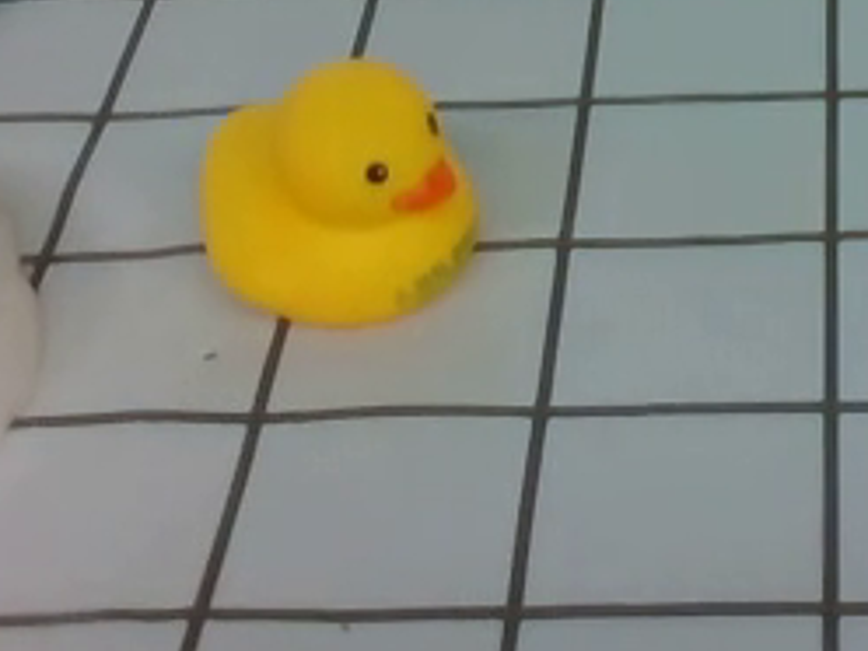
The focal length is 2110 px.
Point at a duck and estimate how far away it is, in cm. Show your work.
Location: (337, 201)
Edges: (212, 262), (449, 149)
Span in the image = sqrt((449 - 212)^2 + (262 - 149)^2) = 263 px
Actual span ≈ 4.2 cm
Depth = focal length * actual span / span in the image = 2110 * 4.2 / 263 = 33.7 cm
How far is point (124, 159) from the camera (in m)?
0.376
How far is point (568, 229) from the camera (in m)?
0.358
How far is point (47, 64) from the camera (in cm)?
39.7
